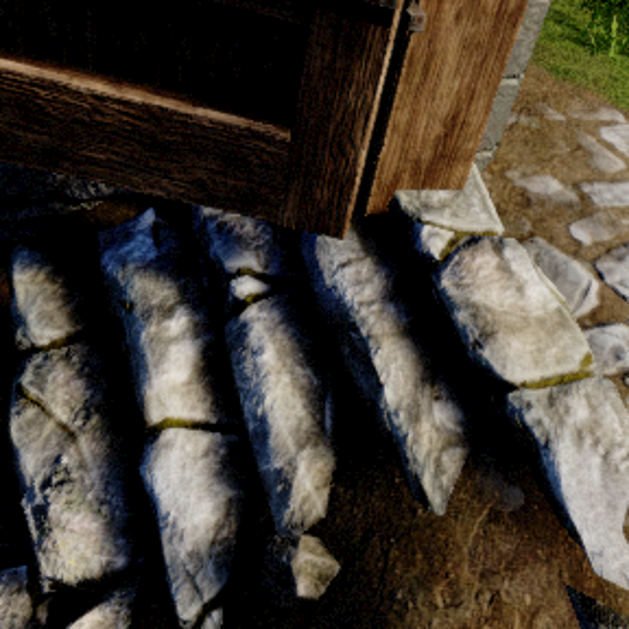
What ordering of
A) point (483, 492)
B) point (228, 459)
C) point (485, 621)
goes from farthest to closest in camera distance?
point (228, 459) → point (483, 492) → point (485, 621)

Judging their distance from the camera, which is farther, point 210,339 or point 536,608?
point 210,339

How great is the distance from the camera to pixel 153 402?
94.1 inches

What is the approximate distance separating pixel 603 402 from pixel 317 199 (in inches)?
43.1

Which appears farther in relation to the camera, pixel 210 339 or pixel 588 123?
pixel 588 123

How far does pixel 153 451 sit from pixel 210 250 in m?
0.71

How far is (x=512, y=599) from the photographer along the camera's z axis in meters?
1.76

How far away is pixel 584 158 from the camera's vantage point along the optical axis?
3.01 metres

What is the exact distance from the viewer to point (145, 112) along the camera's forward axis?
6.88 feet

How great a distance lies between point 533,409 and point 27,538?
60.2 inches

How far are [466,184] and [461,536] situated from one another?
1.33m

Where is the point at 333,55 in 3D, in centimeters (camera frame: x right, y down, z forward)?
(5, -70, 184)

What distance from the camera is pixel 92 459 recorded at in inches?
95.9

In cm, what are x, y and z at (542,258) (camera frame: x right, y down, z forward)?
(88, -21, 260)

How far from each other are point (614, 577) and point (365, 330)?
3.25 feet

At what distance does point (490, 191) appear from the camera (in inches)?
111

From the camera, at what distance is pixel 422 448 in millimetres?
2079

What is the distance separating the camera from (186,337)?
256cm

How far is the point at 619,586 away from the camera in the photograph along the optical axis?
1774mm

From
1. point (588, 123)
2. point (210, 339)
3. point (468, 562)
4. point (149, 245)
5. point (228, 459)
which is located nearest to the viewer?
point (468, 562)

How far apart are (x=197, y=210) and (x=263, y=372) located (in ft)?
2.47

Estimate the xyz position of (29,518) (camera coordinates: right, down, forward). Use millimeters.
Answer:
(-752, 532, 2293)

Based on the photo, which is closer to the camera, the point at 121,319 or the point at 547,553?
the point at 547,553
